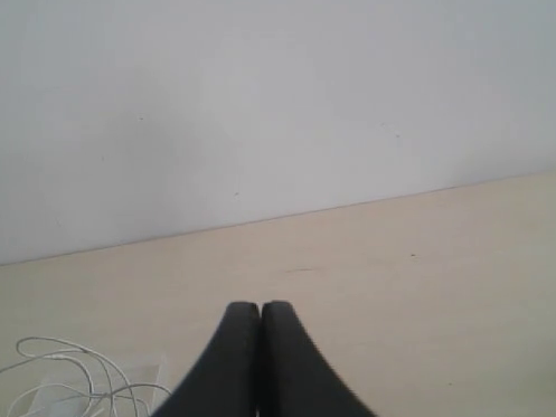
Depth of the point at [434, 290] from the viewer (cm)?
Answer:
51.3cm
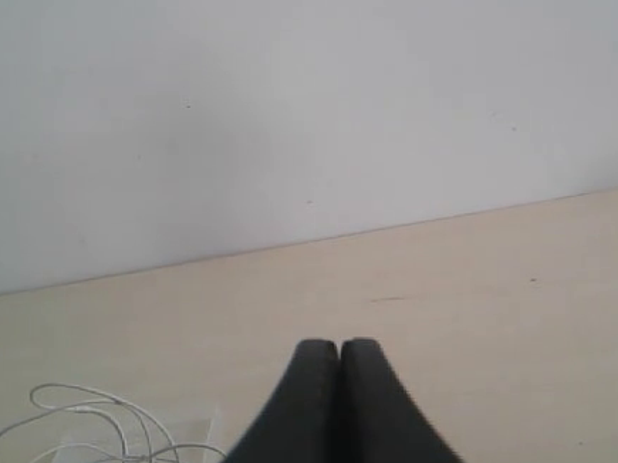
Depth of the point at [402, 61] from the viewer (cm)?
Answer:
63.9cm
